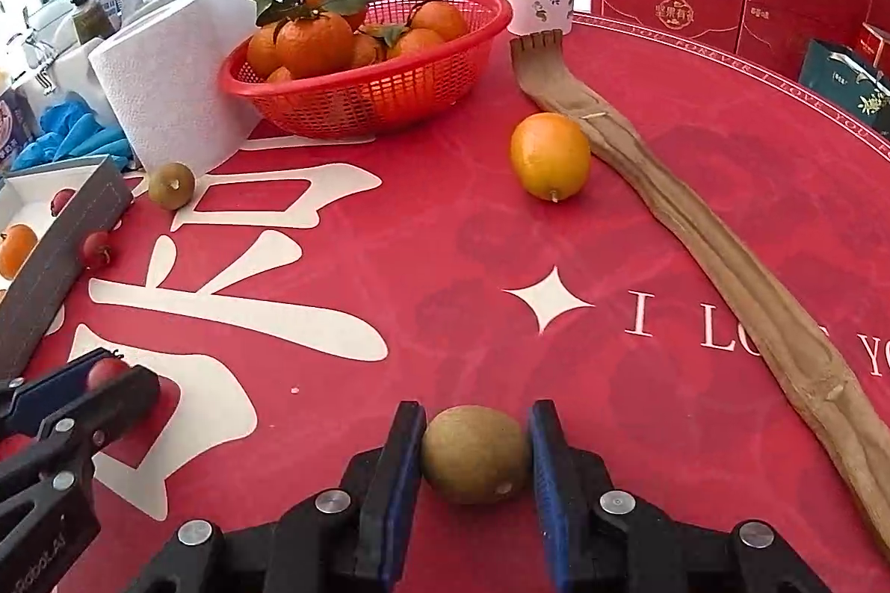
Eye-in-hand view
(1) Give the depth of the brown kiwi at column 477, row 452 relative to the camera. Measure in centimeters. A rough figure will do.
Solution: 10
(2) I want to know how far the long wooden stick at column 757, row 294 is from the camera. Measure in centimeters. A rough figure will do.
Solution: 14
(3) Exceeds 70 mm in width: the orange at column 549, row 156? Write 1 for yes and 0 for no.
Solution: 0
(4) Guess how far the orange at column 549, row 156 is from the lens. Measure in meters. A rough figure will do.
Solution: 0.17
